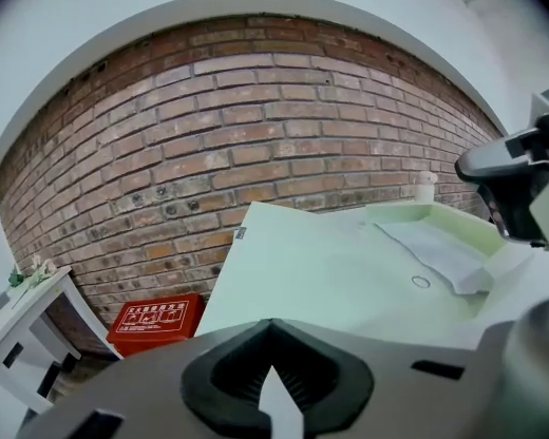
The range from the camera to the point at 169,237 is 45.2 cm.
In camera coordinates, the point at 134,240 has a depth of 42.6 cm.
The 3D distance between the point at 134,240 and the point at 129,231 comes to 3.4 cm.
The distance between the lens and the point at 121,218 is 40.1 cm.
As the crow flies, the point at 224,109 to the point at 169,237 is 42.5 cm.
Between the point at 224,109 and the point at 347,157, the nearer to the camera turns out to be the point at 224,109.
